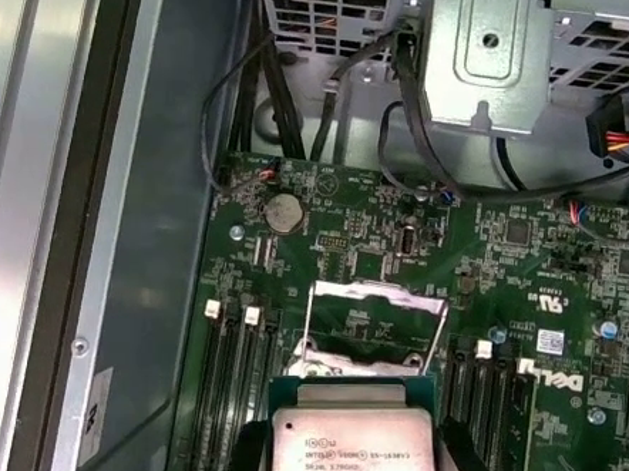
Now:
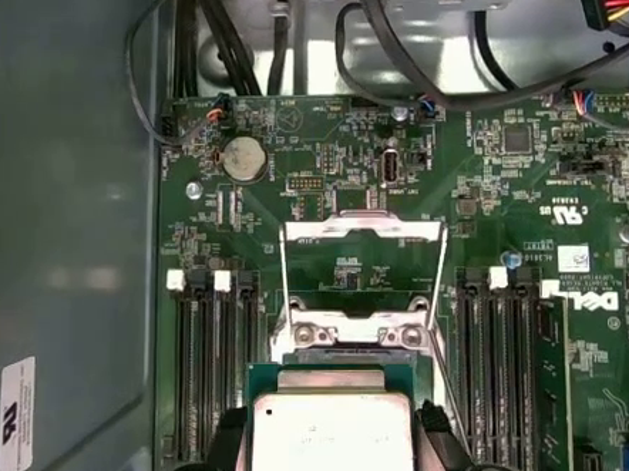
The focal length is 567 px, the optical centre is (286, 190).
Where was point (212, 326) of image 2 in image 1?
[236, 352]
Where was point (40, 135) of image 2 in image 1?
[142, 194]
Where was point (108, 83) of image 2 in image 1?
[187, 142]
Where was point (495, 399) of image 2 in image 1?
hidden
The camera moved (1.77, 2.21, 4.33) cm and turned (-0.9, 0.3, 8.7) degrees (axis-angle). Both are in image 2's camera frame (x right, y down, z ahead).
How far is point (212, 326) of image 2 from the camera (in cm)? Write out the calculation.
Match in image 1: (236, 352)
Lens distortion: small
Corrected for the turn = (236, 352) rotated by (0.9, -0.3, -8.7) degrees = (258, 348)
Shift in x = 258 - 212 = 46 px
Pixels from centre = 258 - 286 = -28 px
Depth = (focal length * move right - pixels from centre * move ahead) / shift = (567 * 1.77 - (-28) * 4.33) / 46 = (1003.59 - (-121.24)) / 46 = 1124.83 / 46 = 24.5 cm
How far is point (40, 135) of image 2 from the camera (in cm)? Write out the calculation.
Match in image 1: (142, 194)
Lens distortion: small
Corrected for the turn = (142, 194) rotated by (0.9, -0.3, -8.7) degrees = (140, 207)
Shift in x = 140 - 40 = 100 px
Pixels from centre = 140 - 286 = -146 px
Depth = (focal length * move right - pixels from centre * move ahead) / shift = (567 * 1.77 - (-146) * 4.33) / 100 = (1003.59 - (-632.18)) / 100 = 1635.77 / 100 = 16.4 cm
